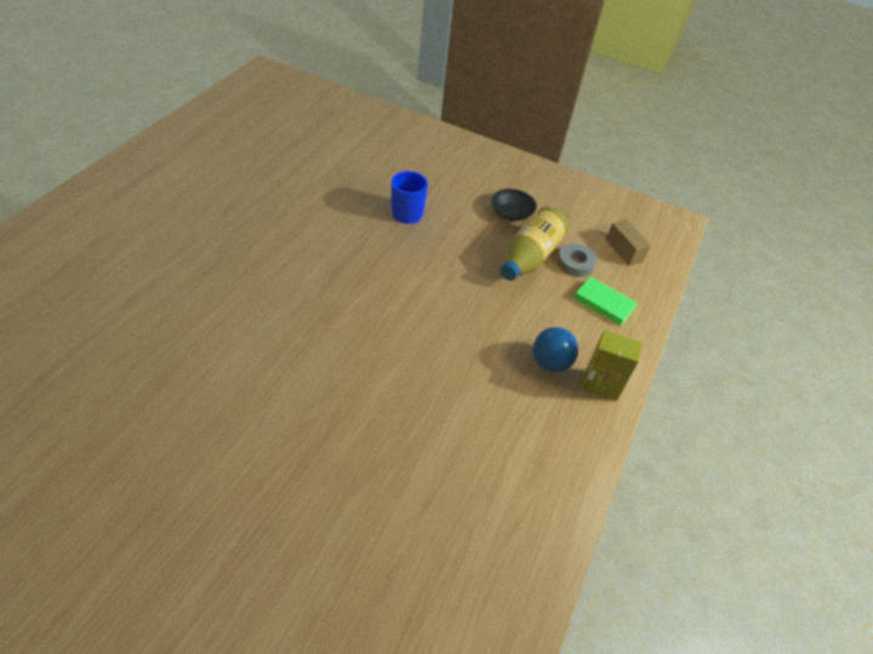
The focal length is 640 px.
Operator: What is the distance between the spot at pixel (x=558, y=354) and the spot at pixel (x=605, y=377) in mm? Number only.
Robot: 73
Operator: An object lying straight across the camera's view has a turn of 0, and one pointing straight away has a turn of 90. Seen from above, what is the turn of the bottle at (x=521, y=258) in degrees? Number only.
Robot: 57
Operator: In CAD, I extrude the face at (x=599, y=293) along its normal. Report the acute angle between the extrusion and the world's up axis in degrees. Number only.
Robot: 0
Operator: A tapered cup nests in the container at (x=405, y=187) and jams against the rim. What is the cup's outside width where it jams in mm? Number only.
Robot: 55
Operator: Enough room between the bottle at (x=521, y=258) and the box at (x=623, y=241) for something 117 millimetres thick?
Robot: No.
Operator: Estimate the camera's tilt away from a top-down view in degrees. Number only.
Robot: 40
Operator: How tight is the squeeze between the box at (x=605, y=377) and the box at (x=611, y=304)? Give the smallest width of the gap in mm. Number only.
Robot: 109
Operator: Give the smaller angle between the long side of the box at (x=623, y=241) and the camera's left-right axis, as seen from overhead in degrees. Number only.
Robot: 64
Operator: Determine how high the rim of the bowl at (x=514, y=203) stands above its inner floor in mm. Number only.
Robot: 18
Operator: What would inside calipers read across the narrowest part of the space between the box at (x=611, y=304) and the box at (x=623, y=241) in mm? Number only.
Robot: 86
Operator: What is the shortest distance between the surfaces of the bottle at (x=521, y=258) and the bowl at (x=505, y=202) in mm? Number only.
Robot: 13
